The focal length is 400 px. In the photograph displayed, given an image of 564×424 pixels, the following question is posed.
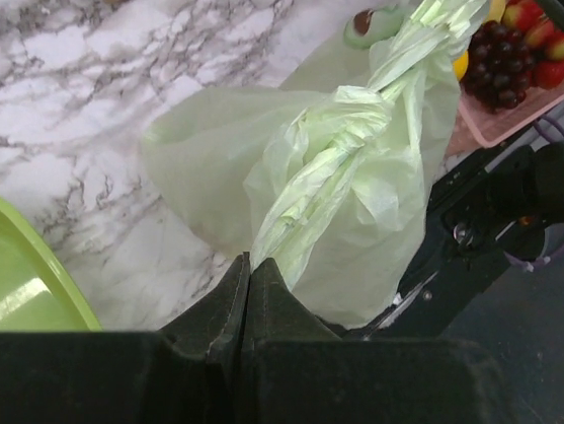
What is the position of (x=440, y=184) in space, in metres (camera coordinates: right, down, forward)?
(0.213, -0.037, 0.534)

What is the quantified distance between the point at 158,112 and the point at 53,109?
10.3cm

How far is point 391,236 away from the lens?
18.3 cm

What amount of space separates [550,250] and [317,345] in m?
0.667

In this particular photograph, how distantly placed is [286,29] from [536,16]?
345 mm

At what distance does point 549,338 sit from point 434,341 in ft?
2.120

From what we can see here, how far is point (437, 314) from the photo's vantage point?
1.632 feet

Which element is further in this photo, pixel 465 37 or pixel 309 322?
pixel 465 37

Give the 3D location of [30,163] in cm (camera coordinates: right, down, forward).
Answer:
(-24.6, -4.7, 37.9)

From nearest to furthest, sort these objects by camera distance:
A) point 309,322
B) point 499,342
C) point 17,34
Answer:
point 309,322 < point 17,34 < point 499,342

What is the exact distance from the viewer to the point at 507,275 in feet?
1.782

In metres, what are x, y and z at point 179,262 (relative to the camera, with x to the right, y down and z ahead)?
(-0.107, 0.052, 0.410)

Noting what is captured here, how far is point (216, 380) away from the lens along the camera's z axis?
0.156 ft

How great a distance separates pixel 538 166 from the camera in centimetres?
45.3

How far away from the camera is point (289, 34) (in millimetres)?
495

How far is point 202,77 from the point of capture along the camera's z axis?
450 millimetres

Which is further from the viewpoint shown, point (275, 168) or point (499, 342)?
point (499, 342)

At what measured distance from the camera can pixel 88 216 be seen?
1.274 feet

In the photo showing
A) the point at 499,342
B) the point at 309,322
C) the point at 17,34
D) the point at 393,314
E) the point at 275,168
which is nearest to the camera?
the point at 309,322

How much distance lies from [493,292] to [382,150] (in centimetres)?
45.7

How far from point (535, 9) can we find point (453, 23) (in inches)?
20.40

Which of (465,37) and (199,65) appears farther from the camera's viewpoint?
(199,65)

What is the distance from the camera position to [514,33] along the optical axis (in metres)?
0.503
